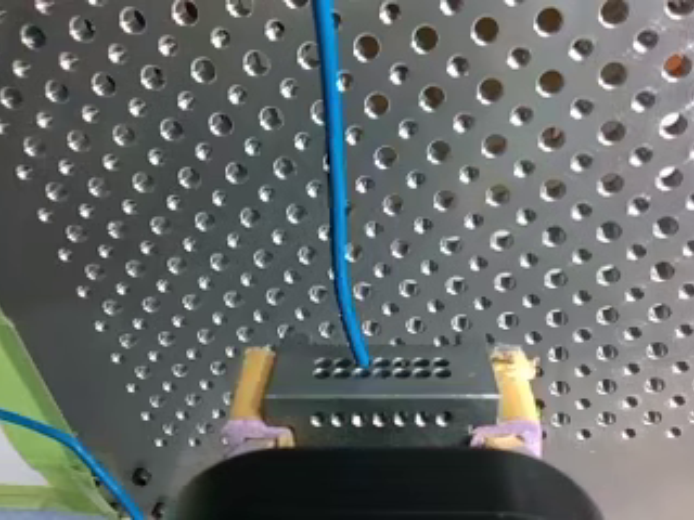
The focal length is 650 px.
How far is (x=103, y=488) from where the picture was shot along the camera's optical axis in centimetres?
39.1

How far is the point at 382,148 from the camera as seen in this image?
24.6cm

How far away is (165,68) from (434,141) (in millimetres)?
101

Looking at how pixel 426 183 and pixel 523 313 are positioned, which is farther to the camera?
pixel 523 313

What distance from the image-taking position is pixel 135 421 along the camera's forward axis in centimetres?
35.1

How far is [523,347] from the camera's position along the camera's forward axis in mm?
284

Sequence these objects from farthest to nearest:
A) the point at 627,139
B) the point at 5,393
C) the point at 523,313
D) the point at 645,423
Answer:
the point at 5,393 → the point at 645,423 → the point at 523,313 → the point at 627,139

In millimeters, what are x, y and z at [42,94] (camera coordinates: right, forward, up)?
(-115, 256, 63)

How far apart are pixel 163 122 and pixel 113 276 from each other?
0.271 ft

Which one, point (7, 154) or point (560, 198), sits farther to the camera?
point (7, 154)

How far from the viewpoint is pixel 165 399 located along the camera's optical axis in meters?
0.338

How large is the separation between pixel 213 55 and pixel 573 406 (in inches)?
8.46

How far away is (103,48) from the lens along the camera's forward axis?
242 mm

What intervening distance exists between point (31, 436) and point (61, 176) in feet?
0.581

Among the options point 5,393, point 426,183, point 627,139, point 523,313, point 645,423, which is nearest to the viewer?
point 627,139

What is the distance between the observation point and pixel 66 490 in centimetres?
40.1

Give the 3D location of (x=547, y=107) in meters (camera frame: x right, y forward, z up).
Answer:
(0.070, 0.226, 0.053)

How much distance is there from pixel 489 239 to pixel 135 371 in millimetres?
189

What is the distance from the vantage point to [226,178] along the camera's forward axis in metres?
0.262

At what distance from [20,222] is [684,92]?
0.878ft

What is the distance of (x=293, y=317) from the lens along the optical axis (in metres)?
0.295

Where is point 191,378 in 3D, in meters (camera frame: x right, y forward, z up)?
(-0.077, 0.326, -0.059)

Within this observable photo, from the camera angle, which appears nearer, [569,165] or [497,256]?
[569,165]
